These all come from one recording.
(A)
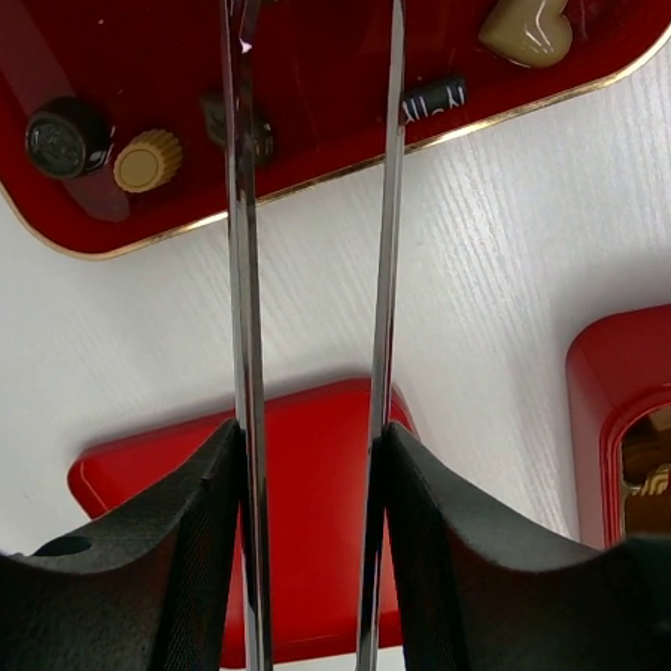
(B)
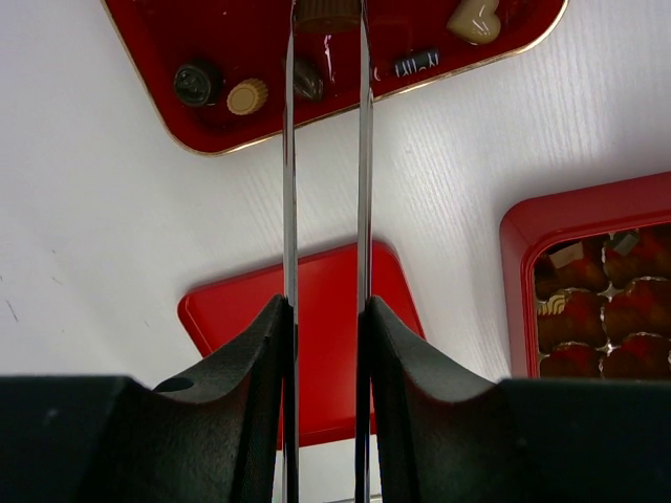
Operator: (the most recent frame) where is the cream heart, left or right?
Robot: right
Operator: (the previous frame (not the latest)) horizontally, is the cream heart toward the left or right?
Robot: right
